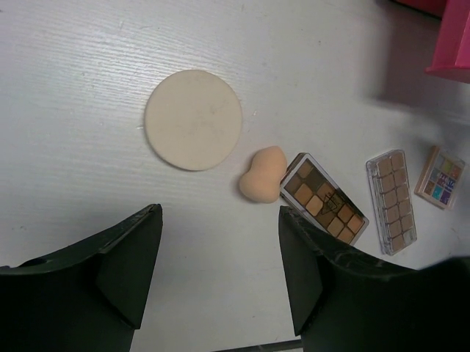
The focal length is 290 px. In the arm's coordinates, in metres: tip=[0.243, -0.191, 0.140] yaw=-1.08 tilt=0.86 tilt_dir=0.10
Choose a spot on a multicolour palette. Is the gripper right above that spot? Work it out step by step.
Multicolour palette: at (441, 175)
Spot straight below the gripper: (168, 183)
Gap right in the image ≈ 0.368 m
Gap up in the image ≈ -0.005 m, after correcting for the viewing angle (in raw pixels, the point is above the landing spot)
Image right, in the arm's axes = (cos(yaw), sin(yaw)) = (cos(-1.08), sin(-1.08)) = (0.471, -0.882)
Image up, in the arm's axes = (-sin(yaw), cos(yaw)) = (0.882, 0.471)
Move = gap right · image right + gap up · image up = 0.368 · (0.471, -0.882) + (-0.005) · (0.882, 0.471) = (0.169, -0.327) m
New position = tip + move = (0.243, -0.191) + (0.169, -0.327) = (0.412, -0.518) m
Distance to move = √(0.169² + (-0.327)²) = 0.368 m
Lined up (within 0.02 m)? 0.368 ≥ 0.02, so no
